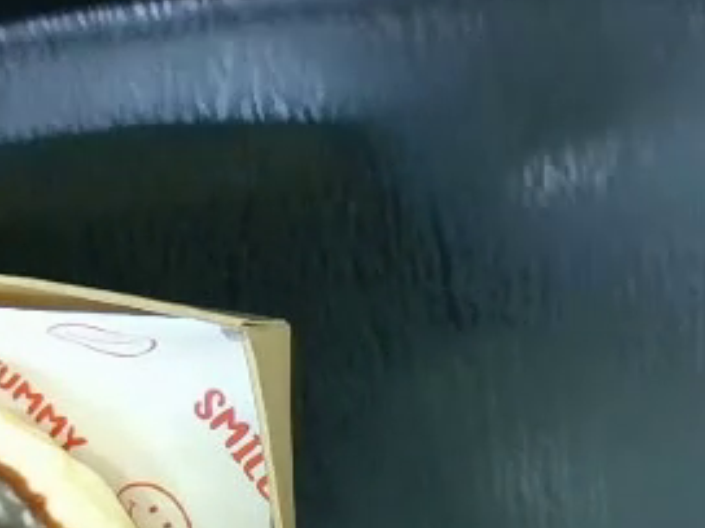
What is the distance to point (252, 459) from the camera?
0.14 metres

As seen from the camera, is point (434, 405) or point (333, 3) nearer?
point (333, 3)

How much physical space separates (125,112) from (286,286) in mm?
49

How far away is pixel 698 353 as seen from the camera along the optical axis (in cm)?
19.7

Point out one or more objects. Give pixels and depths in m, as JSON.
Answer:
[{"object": "shallow brown cardboard box", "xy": [237, 402], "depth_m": 0.135}]

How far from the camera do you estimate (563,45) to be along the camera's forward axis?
0.18 m

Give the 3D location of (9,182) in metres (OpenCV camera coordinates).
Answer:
(-0.072, -0.019, 0.190)

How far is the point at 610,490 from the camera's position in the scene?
0.684ft

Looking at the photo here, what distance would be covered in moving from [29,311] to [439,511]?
0.11 metres

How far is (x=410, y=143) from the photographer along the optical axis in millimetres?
185

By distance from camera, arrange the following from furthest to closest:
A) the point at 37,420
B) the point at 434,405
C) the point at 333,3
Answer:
the point at 434,405 → the point at 333,3 → the point at 37,420

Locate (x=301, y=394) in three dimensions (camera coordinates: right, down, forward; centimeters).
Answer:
(-1.1, 2.8, 20.3)

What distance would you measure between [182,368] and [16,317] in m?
0.03

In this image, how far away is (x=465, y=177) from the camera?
187mm

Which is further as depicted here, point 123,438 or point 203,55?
point 203,55

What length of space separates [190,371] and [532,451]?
0.328 feet

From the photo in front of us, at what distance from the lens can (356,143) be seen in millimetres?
185

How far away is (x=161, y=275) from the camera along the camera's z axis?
0.641 feet
